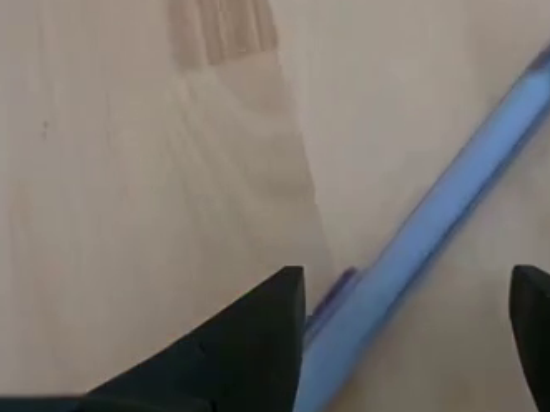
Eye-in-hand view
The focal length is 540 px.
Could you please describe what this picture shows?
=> A slim blue pen-like object lies diagonally on a light wooden surface, with the dark fingers of a gripper visible at the lower edges.
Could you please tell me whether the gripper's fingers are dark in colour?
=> Yes, the gripper's fingers are dark.
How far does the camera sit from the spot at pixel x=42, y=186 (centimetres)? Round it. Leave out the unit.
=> 14
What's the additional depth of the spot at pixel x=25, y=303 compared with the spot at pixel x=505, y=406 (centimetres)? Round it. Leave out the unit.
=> 3
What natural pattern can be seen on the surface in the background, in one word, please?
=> Grain
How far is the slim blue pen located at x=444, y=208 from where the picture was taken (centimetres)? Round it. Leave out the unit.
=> 12
